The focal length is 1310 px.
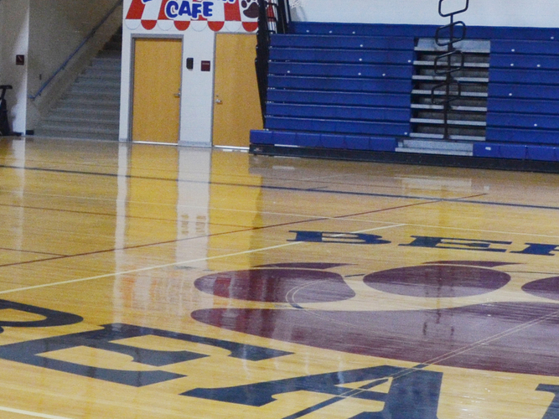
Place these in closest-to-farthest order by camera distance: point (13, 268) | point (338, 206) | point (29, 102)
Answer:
point (13, 268)
point (338, 206)
point (29, 102)

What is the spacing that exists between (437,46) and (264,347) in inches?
530

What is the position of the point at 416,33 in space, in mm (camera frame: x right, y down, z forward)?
(1936, -2494, 18608)

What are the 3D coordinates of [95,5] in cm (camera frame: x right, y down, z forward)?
(-320, -358, 2384)

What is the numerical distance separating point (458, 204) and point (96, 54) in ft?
42.9

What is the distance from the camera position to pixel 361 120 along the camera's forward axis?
19.0 m

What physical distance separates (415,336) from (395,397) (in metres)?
1.20

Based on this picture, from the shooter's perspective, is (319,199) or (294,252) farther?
(319,199)

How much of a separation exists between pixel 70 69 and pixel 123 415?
64.8ft

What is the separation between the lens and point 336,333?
5.84 m

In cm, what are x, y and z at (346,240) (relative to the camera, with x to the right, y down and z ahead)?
(47, 21, 926)

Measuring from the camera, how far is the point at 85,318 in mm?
6037

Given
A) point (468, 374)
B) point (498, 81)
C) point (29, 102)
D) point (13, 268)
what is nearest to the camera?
point (468, 374)

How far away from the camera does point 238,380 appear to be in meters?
4.87

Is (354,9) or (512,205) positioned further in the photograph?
(354,9)

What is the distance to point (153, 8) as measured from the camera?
71.0 feet

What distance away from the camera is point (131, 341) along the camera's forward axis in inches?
218

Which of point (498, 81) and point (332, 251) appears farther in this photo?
point (498, 81)

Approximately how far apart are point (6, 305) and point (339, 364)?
6.17ft

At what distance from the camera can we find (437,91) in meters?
18.7

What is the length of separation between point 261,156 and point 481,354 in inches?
546

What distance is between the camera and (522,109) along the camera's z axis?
1771cm

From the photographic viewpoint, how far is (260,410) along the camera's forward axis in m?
4.41
